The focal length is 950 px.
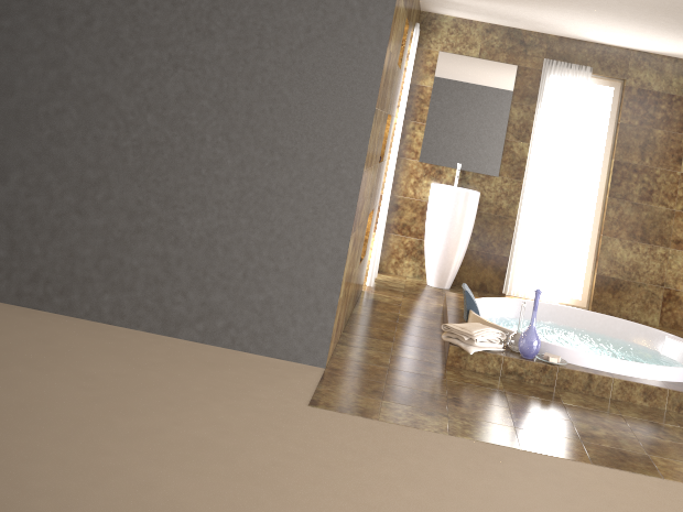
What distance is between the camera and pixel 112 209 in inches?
219

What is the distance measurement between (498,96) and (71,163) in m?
4.68

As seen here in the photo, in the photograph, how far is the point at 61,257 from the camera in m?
5.62

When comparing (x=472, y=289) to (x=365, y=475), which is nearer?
(x=365, y=475)

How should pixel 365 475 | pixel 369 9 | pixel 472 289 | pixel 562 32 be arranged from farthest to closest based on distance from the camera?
1. pixel 472 289
2. pixel 562 32
3. pixel 369 9
4. pixel 365 475

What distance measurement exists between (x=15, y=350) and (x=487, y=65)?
5.48 metres

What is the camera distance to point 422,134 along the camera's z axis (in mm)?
9126

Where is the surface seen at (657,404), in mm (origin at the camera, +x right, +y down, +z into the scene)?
(1890, 865, 6018)

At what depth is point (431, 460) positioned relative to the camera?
173 inches

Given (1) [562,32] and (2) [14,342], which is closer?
(2) [14,342]

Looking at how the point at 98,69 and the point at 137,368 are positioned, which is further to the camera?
the point at 98,69

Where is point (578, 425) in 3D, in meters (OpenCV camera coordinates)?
(1.25, 0.86, 5.34)

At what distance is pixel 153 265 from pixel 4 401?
4.93 feet

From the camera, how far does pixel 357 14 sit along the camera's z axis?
5.30 meters

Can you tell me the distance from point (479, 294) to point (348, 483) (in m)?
5.24

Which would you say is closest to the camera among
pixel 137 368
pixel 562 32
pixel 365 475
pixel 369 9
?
pixel 365 475

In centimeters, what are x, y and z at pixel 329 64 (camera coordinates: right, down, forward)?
(-7, -106, 534)

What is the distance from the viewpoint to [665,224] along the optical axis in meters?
9.01

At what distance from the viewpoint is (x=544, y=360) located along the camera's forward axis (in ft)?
19.9

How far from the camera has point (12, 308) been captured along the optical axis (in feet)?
18.4

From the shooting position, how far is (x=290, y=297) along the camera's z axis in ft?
18.1

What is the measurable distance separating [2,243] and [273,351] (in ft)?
5.34

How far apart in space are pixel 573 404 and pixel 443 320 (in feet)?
6.11
